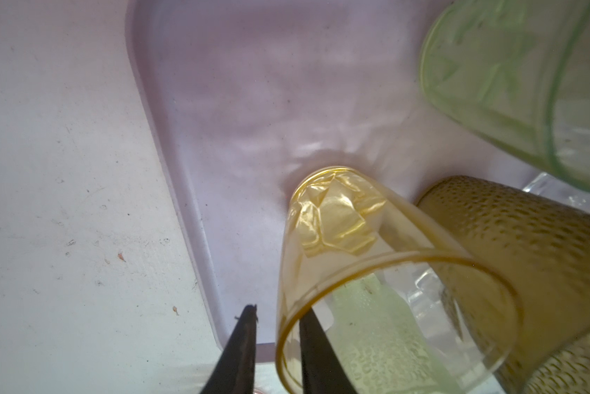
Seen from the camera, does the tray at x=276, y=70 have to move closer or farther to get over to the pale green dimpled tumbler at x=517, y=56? closer
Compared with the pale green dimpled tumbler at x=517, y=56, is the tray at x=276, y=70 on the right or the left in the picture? left
